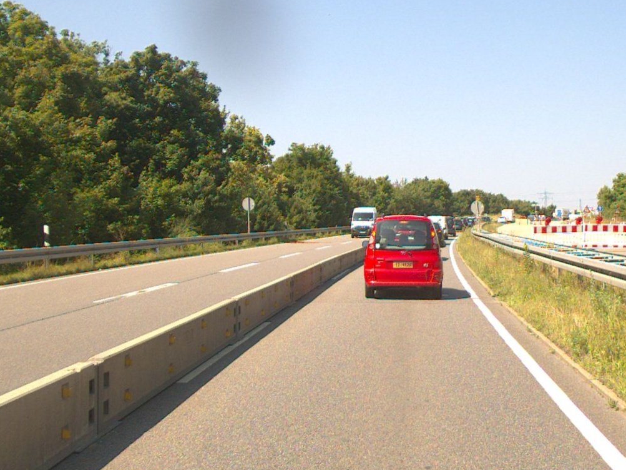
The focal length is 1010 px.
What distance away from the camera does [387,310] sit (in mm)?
17805

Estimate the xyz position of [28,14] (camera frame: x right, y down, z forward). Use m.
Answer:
(-17.19, -12.74, 63.20)

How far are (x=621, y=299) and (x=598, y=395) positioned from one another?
17.7 ft

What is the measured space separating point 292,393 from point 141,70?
59237 millimetres

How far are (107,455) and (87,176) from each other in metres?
42.6

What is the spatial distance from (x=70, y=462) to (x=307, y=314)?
10518 mm

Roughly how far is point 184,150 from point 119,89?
5527mm

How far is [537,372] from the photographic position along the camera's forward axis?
33.6 ft

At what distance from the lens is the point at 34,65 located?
51.0m

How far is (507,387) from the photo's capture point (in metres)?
9.44

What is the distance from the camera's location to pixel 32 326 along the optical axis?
1523 centimetres

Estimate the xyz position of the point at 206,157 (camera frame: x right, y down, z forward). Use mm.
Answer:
(-6699, -4669, 65105)

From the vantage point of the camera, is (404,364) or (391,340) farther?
(391,340)

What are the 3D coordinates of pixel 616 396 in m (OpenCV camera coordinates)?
(2.62, 1.33, 8.53)

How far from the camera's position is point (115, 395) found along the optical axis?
7681 millimetres

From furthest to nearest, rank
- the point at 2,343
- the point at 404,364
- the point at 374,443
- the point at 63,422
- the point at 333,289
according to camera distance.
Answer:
the point at 333,289, the point at 2,343, the point at 404,364, the point at 374,443, the point at 63,422

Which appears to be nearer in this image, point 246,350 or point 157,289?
point 246,350

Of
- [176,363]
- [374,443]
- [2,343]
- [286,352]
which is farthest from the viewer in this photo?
[2,343]

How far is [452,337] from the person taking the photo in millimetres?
13639

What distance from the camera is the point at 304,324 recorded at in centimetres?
1535

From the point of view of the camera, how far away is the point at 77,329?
48.6 ft

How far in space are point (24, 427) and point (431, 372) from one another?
5330 mm

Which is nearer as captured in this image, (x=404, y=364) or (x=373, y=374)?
(x=373, y=374)
